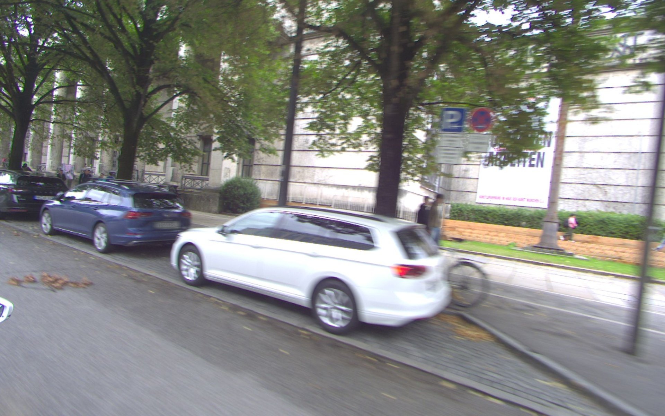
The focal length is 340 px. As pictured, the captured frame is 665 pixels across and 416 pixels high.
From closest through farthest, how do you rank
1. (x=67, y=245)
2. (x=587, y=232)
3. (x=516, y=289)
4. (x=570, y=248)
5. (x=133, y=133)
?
(x=516, y=289) < (x=67, y=245) < (x=133, y=133) < (x=570, y=248) < (x=587, y=232)

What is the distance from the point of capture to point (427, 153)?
1174 cm

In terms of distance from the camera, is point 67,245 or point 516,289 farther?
point 67,245

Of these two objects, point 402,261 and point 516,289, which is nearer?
point 402,261

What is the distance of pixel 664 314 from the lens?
21.3ft

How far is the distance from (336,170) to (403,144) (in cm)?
1623

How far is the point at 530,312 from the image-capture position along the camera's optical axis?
5708 millimetres

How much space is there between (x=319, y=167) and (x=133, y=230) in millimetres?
17218

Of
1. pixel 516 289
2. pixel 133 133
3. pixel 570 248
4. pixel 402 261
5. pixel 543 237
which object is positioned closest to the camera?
pixel 402 261

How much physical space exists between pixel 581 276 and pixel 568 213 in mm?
12426

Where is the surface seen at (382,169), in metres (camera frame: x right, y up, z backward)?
(0.96, 0.90, -6.68)

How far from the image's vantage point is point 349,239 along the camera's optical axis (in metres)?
4.17

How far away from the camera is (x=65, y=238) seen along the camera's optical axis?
8.63m

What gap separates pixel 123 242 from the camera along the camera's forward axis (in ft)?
22.7

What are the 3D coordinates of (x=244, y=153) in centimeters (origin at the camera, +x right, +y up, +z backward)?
(-384, 260, -1456)

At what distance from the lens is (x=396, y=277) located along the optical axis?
12.8 feet

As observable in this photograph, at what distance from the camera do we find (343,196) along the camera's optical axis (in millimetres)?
22133

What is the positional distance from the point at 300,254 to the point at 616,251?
19103mm

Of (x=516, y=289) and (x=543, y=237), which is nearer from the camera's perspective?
(x=516, y=289)

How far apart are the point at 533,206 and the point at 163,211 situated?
26328 millimetres

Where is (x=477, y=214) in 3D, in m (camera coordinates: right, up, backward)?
(9.54, 0.22, -22.70)

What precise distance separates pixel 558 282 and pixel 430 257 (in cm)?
681

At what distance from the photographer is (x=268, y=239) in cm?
487
